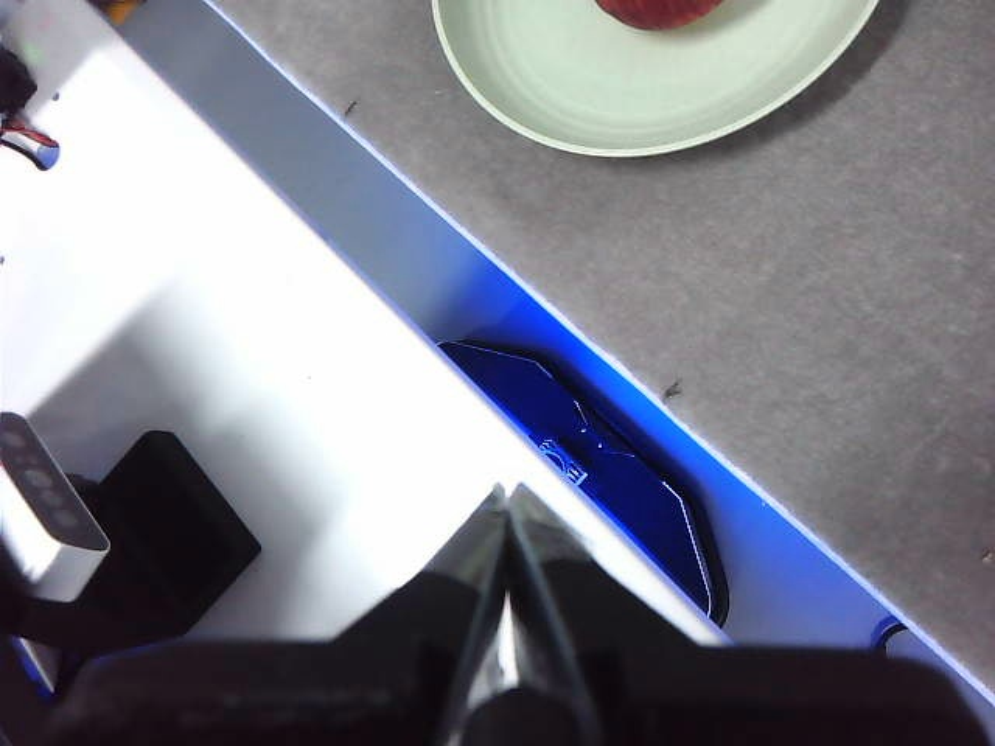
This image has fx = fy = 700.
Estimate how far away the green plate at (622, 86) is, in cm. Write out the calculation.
Physical size ≈ 15.4 cm
Opposite edges: (457, 79), (816, 79)
Size in the image = 816 − 457 = 359 px
Depth = focal length × physical size / size in the image = 700 × 15.4 / 359 = 30.0 cm
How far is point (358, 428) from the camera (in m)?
0.342
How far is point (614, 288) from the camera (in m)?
0.311
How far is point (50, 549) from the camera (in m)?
0.305
